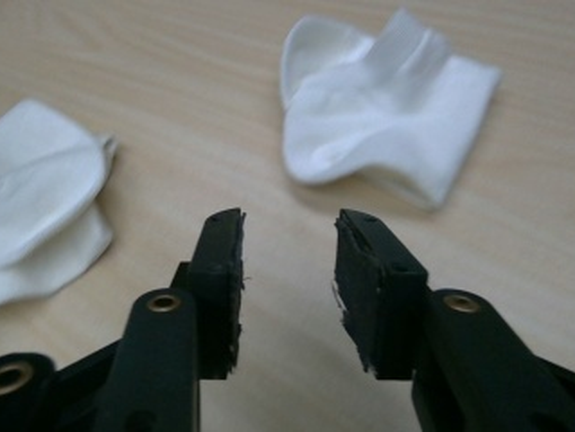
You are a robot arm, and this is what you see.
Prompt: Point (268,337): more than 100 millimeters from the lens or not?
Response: yep

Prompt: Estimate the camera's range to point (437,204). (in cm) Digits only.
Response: 15.8

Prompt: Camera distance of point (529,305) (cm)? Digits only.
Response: 14.1

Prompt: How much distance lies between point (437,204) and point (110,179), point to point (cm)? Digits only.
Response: 14.4

